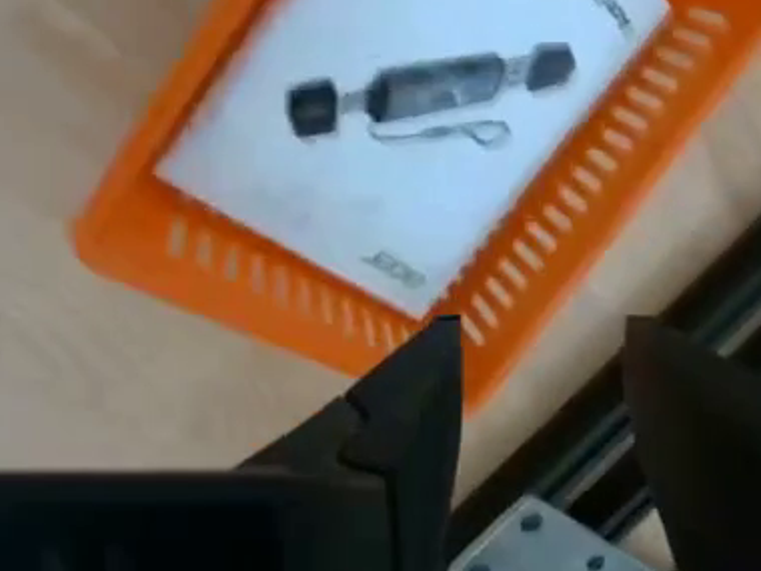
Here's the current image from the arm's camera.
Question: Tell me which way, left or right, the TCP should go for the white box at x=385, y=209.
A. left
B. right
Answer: A

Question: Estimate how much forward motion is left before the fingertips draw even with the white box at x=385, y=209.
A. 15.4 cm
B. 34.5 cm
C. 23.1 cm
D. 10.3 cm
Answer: D

